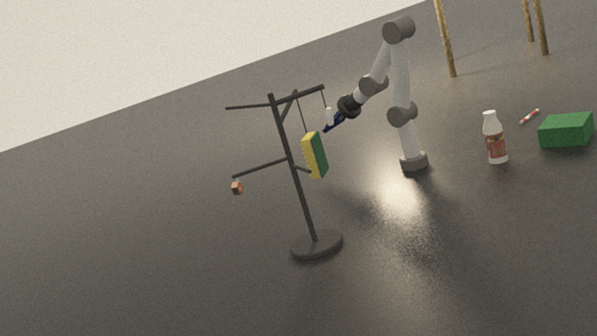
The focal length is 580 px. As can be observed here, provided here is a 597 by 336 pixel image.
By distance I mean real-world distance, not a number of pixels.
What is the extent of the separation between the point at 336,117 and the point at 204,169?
75.7 centimetres

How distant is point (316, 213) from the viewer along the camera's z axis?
4.895 ft

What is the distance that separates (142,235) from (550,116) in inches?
47.04

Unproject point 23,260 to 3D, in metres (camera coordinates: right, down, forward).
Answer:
(-0.868, 0.291, 1.830)

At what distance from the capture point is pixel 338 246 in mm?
1258

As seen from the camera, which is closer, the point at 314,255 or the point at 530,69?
the point at 314,255

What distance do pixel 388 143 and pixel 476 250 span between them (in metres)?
0.841

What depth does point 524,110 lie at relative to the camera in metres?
1.803

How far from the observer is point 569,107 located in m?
1.702

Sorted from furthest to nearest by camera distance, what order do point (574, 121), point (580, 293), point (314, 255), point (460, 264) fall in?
point (574, 121) > point (314, 255) > point (460, 264) > point (580, 293)

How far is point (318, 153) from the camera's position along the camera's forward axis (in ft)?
4.397

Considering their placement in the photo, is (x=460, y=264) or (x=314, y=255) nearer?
(x=460, y=264)

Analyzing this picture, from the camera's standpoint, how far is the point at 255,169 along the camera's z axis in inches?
46.58

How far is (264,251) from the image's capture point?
1358mm

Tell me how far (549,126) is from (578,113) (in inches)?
3.76

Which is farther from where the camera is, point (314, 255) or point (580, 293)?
point (314, 255)

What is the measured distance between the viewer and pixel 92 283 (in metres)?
1.478

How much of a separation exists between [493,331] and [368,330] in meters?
0.197

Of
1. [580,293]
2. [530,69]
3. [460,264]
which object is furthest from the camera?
[530,69]

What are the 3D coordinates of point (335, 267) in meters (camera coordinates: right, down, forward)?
(0.075, 0.203, 1.180)

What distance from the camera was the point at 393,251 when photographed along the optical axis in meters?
1.176

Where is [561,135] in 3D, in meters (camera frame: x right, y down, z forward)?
(0.647, -0.080, 1.427)

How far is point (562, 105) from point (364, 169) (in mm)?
630
